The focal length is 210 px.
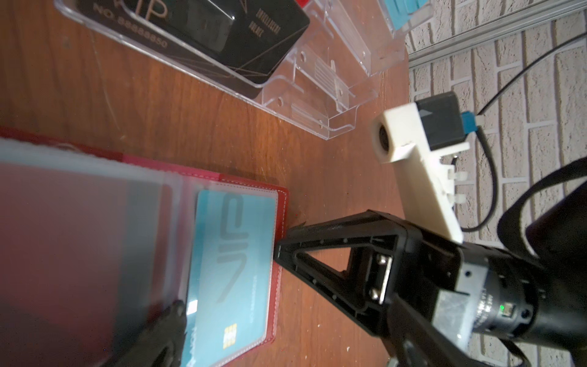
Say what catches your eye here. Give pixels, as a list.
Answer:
- clear acrylic tiered stand [317, 95]

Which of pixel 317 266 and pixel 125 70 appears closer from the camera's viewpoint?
pixel 125 70

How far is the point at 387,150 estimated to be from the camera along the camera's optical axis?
0.142 metres

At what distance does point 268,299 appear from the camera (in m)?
0.140

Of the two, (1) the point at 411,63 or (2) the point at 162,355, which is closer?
(2) the point at 162,355

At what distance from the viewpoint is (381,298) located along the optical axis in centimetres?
12.2

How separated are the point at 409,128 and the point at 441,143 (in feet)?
0.069

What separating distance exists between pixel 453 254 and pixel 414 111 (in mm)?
79

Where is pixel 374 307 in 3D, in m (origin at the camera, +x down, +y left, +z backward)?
(0.065, -0.052, -0.123)

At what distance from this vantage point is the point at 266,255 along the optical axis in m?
0.134

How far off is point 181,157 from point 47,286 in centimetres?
6.4

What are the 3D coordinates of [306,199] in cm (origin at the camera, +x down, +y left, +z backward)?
(0.7, -1.7, -18.9)

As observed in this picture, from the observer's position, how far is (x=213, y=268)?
10.7cm

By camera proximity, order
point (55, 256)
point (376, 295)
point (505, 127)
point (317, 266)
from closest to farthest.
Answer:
1. point (55, 256)
2. point (376, 295)
3. point (317, 266)
4. point (505, 127)

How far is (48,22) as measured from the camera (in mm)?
72

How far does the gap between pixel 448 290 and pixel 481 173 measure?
624mm

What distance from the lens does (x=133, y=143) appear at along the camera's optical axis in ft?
0.295

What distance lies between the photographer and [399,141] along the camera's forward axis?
127mm
